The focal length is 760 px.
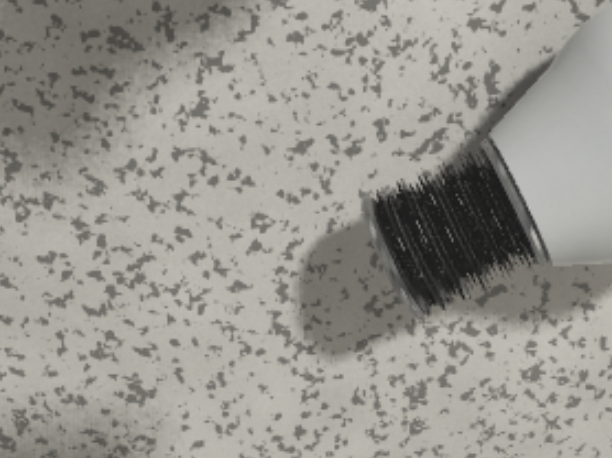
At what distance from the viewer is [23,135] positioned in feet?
0.52

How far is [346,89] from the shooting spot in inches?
5.96

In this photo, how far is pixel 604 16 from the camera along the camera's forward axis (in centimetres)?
12.0

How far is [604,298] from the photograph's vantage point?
168 millimetres

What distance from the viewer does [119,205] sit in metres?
0.16

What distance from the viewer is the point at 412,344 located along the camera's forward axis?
174 millimetres

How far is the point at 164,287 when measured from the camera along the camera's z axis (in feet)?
0.56
